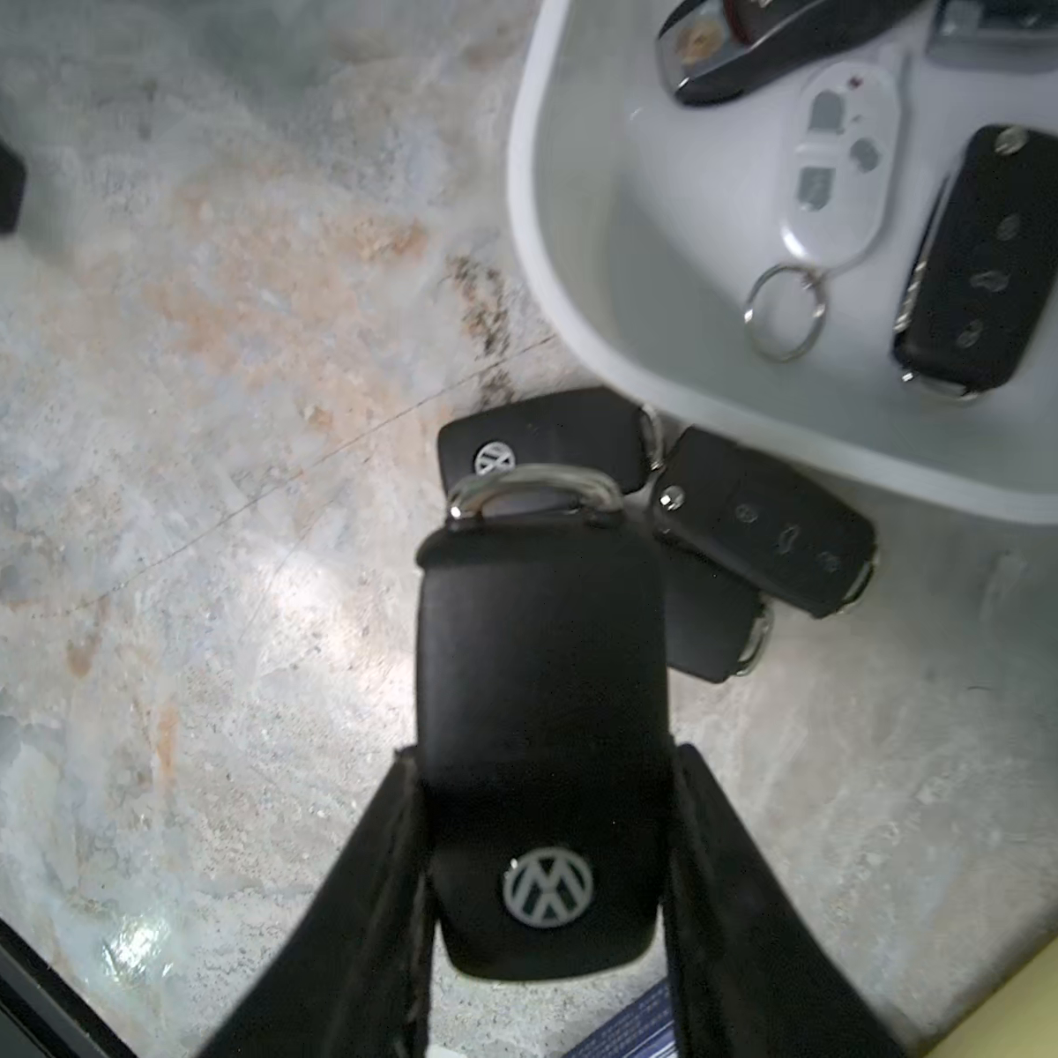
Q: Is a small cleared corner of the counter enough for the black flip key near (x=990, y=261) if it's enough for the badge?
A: No
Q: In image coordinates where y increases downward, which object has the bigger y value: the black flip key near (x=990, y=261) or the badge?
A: The badge
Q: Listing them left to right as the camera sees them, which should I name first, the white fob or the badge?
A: The badge
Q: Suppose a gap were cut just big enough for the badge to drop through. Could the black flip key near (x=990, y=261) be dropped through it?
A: No
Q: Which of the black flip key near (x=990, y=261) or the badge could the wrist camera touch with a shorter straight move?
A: The badge
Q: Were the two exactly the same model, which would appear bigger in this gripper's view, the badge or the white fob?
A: The badge
